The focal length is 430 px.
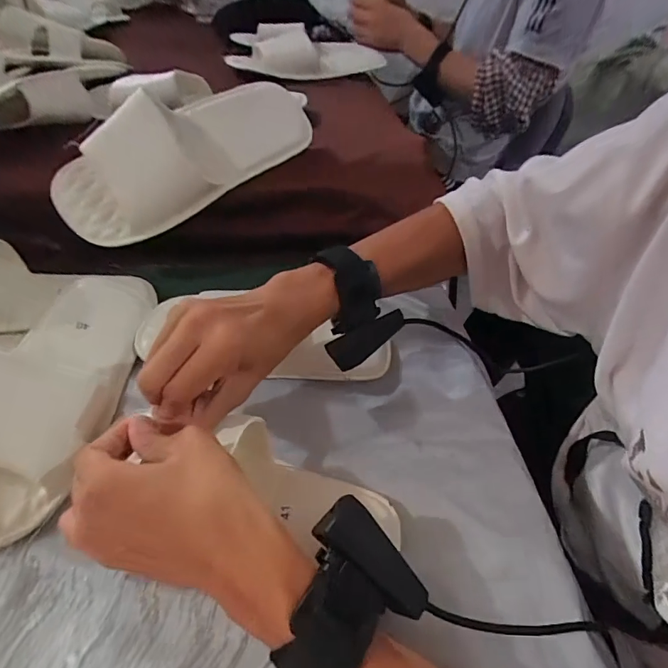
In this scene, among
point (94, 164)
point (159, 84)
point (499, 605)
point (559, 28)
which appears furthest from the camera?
point (559, 28)

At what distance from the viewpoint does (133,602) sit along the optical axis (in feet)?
0.860

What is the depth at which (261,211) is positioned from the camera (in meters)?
0.466

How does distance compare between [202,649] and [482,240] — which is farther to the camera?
[482,240]

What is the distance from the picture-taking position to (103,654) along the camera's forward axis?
24.4cm

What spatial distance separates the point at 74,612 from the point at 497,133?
0.905 meters

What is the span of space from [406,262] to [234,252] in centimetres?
23.7

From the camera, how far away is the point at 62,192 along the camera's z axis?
0.437m

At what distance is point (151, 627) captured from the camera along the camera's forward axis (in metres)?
0.255

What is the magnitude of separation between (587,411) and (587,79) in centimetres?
132.5

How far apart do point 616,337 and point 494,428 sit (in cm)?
12.6

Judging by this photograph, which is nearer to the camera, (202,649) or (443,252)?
(202,649)

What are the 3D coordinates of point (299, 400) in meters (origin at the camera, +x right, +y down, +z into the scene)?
(-0.031, 0.059, 0.385)

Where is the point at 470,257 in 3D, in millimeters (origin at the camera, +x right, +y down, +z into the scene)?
(125, -70, 393)

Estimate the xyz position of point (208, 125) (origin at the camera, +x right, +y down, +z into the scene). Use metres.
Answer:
(-0.129, -0.215, 0.444)

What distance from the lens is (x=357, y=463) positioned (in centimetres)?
34.3

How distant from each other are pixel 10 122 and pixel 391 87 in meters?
0.810

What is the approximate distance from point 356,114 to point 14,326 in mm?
660

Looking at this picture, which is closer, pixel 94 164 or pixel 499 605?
pixel 499 605

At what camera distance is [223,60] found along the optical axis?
720 mm

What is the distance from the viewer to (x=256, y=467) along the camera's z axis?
31.3 centimetres

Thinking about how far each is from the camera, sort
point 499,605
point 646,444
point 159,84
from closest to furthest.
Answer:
point 646,444 → point 499,605 → point 159,84

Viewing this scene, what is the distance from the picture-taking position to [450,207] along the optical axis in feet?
1.180
